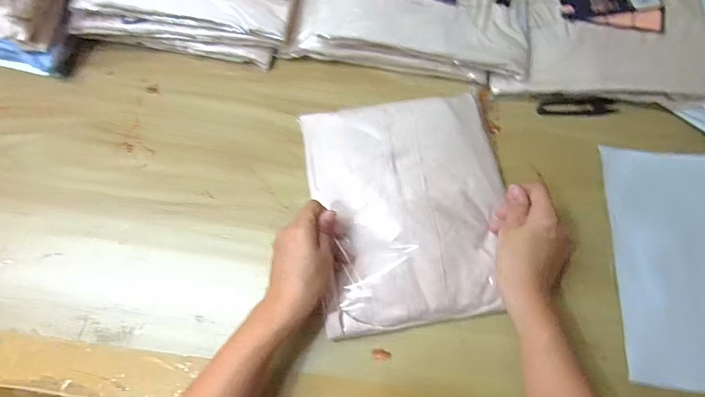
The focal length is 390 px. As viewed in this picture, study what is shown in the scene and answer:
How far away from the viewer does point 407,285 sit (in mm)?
383

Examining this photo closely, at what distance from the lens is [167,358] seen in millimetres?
384

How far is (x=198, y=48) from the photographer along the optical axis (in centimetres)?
50.2

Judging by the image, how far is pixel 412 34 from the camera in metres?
0.46

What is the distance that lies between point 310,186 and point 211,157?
0.433 feet

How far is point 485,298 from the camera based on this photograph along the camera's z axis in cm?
38.4

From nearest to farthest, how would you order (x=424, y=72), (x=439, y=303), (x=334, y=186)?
1. (x=439, y=303)
2. (x=334, y=186)
3. (x=424, y=72)

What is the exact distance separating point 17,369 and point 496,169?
52.2 cm

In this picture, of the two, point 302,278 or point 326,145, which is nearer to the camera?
point 302,278

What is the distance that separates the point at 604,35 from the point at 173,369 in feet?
2.01

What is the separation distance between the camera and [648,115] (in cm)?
46.5

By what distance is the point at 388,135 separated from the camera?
43.2 centimetres

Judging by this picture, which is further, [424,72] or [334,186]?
[424,72]

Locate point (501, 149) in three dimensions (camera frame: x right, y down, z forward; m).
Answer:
(0.176, -0.058, 0.465)

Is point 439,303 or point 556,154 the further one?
point 556,154

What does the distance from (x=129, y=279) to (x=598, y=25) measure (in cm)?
62.2

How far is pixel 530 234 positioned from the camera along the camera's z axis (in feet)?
1.14

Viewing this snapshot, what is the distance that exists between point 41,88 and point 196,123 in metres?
0.20

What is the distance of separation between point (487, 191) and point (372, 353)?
0.673 ft

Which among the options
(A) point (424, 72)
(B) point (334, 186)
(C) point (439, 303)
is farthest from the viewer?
(A) point (424, 72)

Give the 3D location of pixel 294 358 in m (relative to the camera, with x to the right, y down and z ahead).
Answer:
(-0.056, 0.154, 0.380)

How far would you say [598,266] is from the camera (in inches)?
15.85

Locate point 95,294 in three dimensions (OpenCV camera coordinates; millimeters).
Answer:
(-263, 98, 403)
